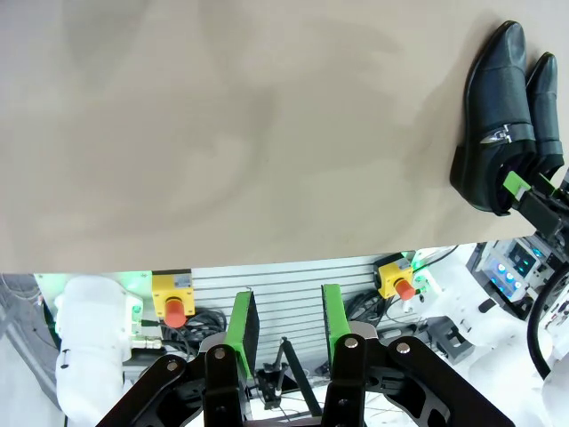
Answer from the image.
How far away from the viewer does the surface at column 264, row 333 sit? Report lengths in metres.
Somewhere near 0.767 m.
What's the depth to the surface at column 342, row 52? Report lengths in metres.
Its depth is about 0.298 m.
Measure the straight-line distance from the surface at column 21, row 140 to the surface at column 342, row 52. Report lengths in metres.
Best guess: 0.343 m.
what's the real distance the surface at column 139, row 154 to the surface at column 264, row 333
Report lengths in metres.
About 0.591 m apart.
Is the distance from the camera to the surface at column 316, row 148 greater than the distance to the surface at column 139, row 154?
Yep
The surface at column 395, row 81 is how far from the camera? Report lengths in metres.
The depth is 0.332 m.
If I'm looking through this camera, how far away is the surface at column 21, row 140? Report lengths in metres.
Depth: 0.242 m.
